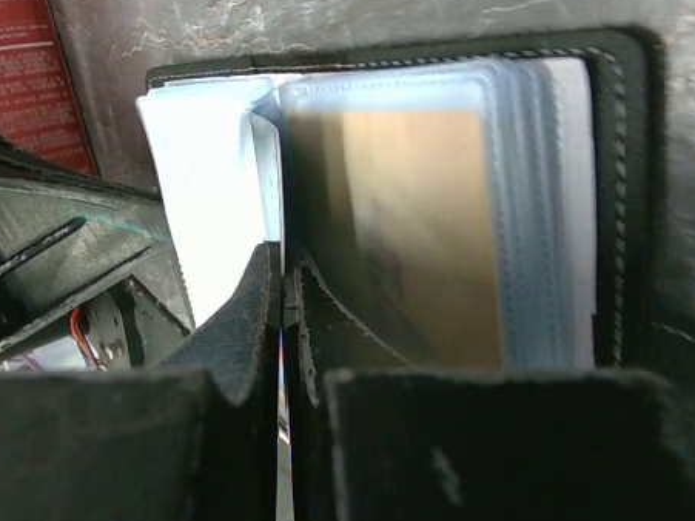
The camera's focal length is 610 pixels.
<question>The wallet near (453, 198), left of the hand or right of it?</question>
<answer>Right</answer>
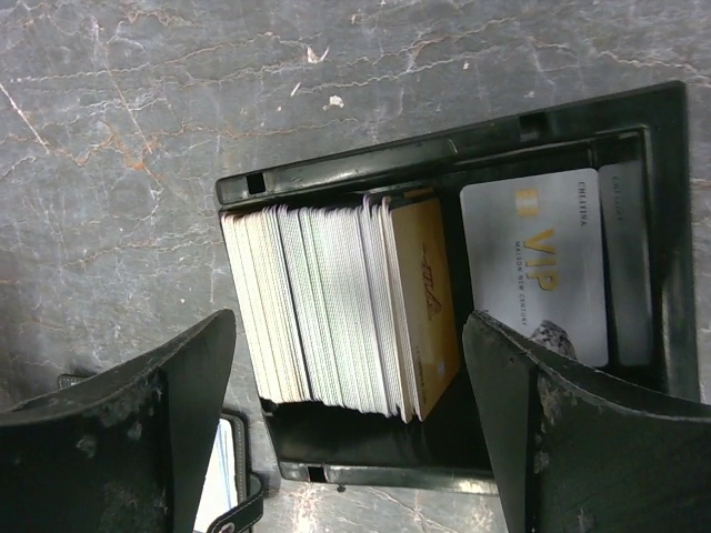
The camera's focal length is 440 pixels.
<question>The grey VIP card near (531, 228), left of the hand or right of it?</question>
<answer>Right</answer>
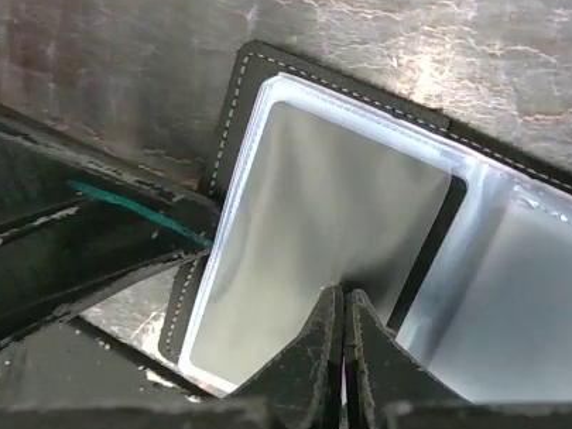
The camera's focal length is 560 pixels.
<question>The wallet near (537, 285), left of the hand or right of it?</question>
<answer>Right</answer>
